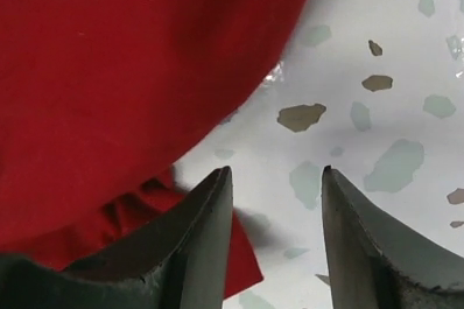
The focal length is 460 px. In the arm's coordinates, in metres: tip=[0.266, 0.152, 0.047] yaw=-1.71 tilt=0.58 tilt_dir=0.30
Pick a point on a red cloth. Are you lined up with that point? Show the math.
Red cloth: at (56, 71)
Where the gripper would land: (298, 142)
Gap right in the image ≈ -0.093 m
Gap up in the image ≈ 0.026 m
Image right, in the arm's axes = (cos(yaw), sin(yaw)) = (cos(-1.71), sin(-1.71)) = (-0.139, -0.990)
Image up, in the arm's axes = (-sin(yaw), cos(yaw)) = (0.990, -0.139)
Move = gap right * image right + gap up * image up = -0.093 * (-0.139, -0.990) + 0.026 * (0.990, -0.139) = (0.039, 0.088) m
Target = tip + move = (0.266, 0.152) + (0.039, 0.088) = (0.305, 0.240) m
Distance to move = sqrt(0.039^2 + 0.088^2) = 0.096 m
Lined up (within 0.02 m)? 0.096 >= 0.02, so no
